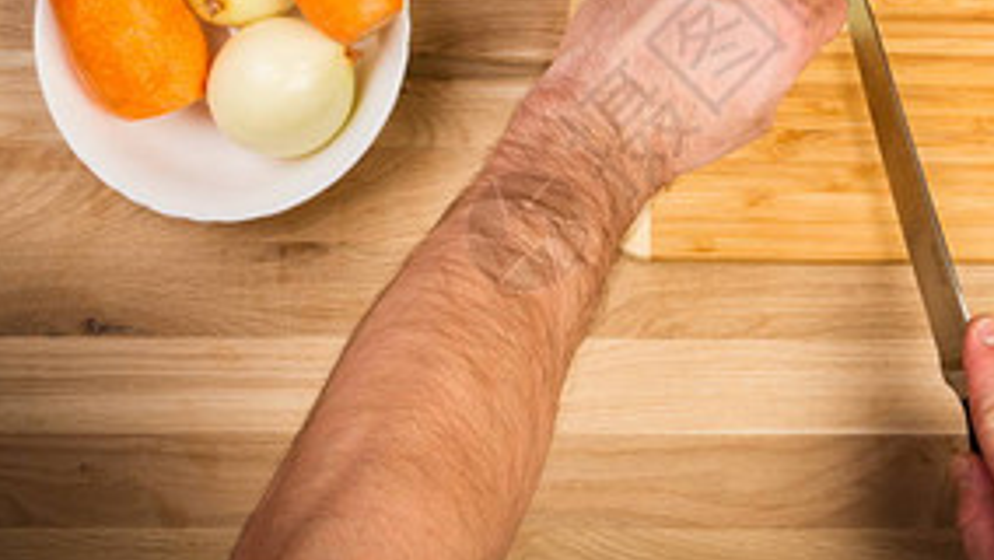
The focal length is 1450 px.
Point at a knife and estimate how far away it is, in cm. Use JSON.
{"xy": [911, 201], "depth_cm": 65.7}
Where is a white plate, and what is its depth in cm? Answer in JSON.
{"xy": [190, 134], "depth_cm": 68.5}
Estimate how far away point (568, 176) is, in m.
0.643
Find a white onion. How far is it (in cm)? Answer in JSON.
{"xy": [281, 89], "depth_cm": 64.5}
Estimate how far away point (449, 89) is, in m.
0.736
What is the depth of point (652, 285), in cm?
72.9
